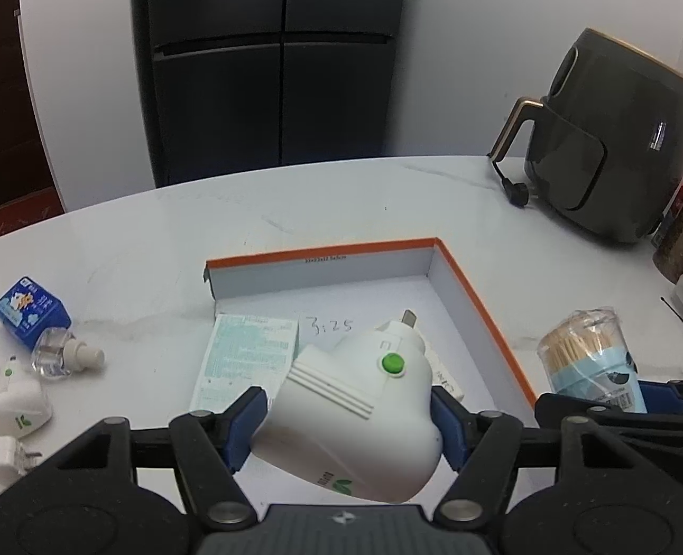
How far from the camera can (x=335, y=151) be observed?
4.690 feet

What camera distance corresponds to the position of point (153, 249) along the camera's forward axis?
419 millimetres

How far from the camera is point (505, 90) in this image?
89.9 cm

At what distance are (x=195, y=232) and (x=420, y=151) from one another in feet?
3.596

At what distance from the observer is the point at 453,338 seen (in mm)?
357

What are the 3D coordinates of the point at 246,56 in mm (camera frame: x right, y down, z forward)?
(-293, -684, 1058)

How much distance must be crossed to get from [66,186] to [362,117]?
1.062 m

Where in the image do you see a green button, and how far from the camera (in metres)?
[393,363], 0.122 metres

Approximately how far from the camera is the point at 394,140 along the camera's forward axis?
58.90 inches

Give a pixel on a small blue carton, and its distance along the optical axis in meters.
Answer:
[31, 312], 0.295 meters

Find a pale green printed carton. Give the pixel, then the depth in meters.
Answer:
(243, 357), 0.287 meters

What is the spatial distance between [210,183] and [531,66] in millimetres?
796

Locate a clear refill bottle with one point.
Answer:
[61,354]

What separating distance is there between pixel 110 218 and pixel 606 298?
0.656 m

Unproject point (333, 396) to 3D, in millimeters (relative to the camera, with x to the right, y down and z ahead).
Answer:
(-2, 33, 107)

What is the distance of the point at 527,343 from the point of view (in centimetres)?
36.1

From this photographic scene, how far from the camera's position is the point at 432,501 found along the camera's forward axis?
0.790 feet

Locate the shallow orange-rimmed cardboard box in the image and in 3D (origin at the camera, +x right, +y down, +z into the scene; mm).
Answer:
(481, 314), at (121, 31, 326)

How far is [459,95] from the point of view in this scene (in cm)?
107.6

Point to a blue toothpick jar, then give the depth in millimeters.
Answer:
(592,362), 151 millimeters

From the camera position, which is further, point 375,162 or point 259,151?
point 259,151

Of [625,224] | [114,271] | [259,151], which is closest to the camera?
[114,271]
